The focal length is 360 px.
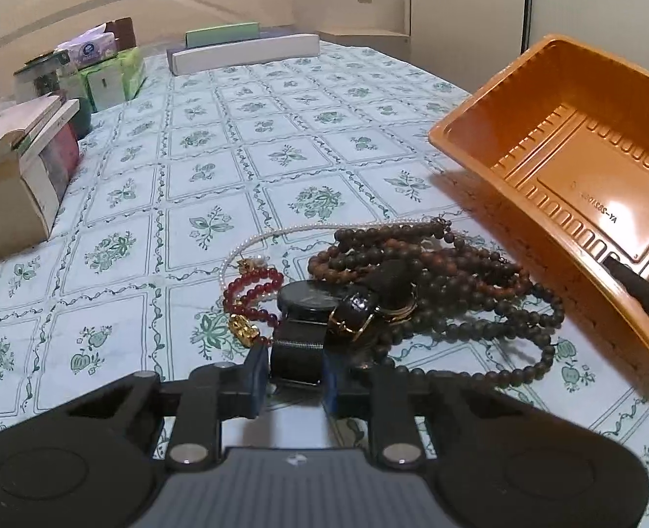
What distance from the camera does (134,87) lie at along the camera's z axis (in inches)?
24.45

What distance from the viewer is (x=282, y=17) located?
150.2 cm

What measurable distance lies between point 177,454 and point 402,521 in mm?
42

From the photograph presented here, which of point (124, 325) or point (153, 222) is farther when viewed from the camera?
point (153, 222)

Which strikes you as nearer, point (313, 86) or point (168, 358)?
point (168, 358)

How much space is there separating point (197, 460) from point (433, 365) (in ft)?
0.48

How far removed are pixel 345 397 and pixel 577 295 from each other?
208 mm

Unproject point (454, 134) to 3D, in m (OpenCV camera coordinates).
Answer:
(0.118, -0.116, 0.299)

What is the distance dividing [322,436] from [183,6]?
1.86 meters

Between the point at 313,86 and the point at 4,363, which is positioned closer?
the point at 4,363

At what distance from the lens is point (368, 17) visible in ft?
5.69

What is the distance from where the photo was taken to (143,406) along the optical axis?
0.243ft

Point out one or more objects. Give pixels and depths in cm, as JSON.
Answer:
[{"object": "black watch", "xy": [306, 322], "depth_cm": 17.0}, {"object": "tilted orange tray", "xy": [564, 171], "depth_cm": 27.8}, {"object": "floral bedspread", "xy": [218, 156], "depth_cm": 36.9}]

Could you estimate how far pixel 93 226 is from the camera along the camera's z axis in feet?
0.92

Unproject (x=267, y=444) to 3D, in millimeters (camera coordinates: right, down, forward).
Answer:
(-24, 80, 146)

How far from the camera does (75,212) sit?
11.96 inches

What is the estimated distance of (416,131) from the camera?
0.42 meters

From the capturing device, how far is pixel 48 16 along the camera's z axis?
105.2 cm
